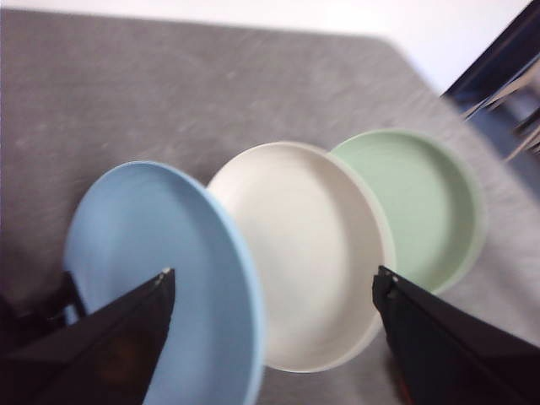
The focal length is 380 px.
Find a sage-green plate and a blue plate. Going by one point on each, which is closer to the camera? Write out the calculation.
Sage-green plate: at (428, 194), depth ~ 45.0 cm
Blue plate: at (147, 218), depth ~ 30.0 cm
Compare the depths: 30.0 < 45.0
Answer: blue plate
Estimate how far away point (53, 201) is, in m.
0.393
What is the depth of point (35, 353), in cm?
7.8
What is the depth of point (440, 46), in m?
1.258
